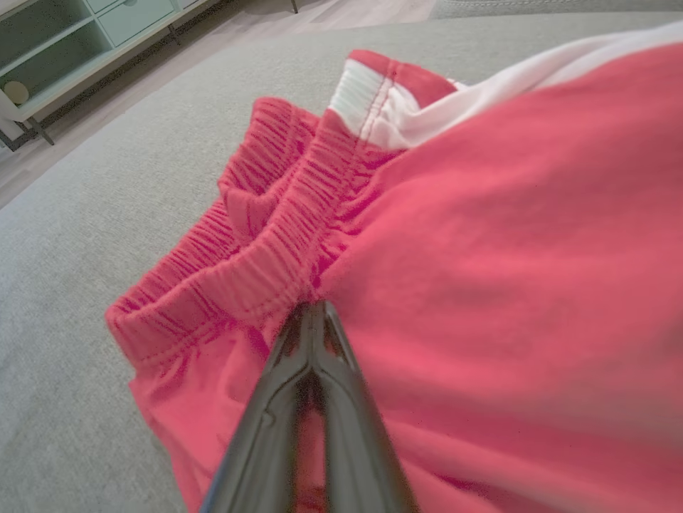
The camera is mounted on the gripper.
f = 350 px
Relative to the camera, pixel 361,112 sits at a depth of 0.119 m.
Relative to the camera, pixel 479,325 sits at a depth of 0.085 m.
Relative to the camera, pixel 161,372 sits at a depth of 0.101 m.
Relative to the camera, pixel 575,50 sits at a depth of 0.109 m.
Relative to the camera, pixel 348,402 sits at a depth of 0.064 m.
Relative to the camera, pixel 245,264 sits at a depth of 0.093 m.
